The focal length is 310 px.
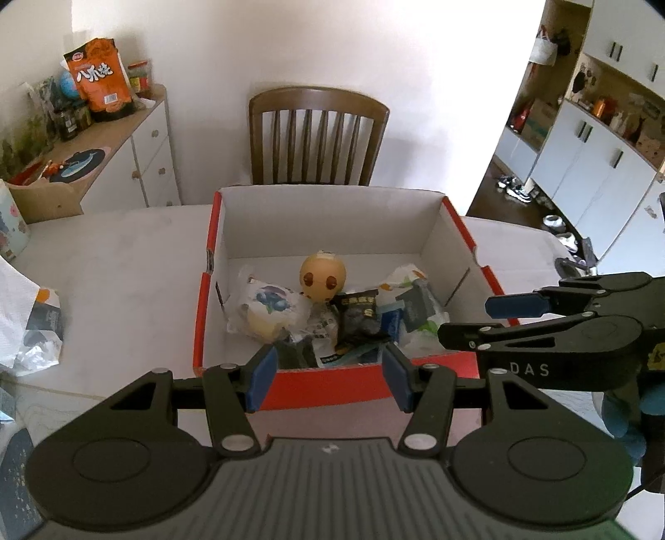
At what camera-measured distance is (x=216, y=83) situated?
0.810m

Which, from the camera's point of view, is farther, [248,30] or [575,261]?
[248,30]

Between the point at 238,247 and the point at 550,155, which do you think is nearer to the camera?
the point at 238,247

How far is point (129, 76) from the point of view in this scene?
2.100 ft

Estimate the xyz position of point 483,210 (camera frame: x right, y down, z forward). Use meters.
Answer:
(1.112, -0.484, 2.028)

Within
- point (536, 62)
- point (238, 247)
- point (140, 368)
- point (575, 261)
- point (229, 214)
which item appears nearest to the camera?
point (140, 368)

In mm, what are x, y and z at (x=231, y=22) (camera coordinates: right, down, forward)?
(-291, -758, 660)

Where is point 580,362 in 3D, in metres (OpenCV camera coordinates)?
(0.103, 0.035, 0.093)

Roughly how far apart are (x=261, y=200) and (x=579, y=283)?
318mm

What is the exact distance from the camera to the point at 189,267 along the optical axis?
37.6 centimetres

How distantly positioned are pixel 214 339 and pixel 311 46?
0.922m

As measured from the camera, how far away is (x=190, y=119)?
884mm

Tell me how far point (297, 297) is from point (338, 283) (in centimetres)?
4.4

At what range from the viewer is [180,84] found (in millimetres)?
779

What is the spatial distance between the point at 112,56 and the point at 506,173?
2927 millimetres

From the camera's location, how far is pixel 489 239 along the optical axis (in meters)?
0.502

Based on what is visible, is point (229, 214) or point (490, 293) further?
point (229, 214)

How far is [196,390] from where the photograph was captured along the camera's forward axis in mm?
88

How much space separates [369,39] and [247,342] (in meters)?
0.953

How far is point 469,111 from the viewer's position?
3.224ft

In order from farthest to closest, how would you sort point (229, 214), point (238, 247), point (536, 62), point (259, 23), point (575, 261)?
point (536, 62), point (259, 23), point (575, 261), point (238, 247), point (229, 214)

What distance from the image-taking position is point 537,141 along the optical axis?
1.986 m
